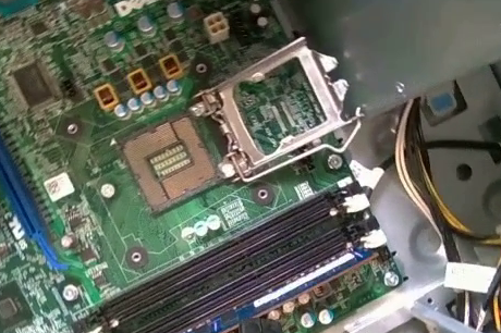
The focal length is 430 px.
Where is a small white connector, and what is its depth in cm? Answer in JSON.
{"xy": [216, 25], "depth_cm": 21.7}
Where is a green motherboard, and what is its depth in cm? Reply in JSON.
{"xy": [114, 157], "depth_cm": 22.6}
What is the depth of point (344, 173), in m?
0.235
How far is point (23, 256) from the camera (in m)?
0.222
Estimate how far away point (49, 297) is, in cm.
22.4
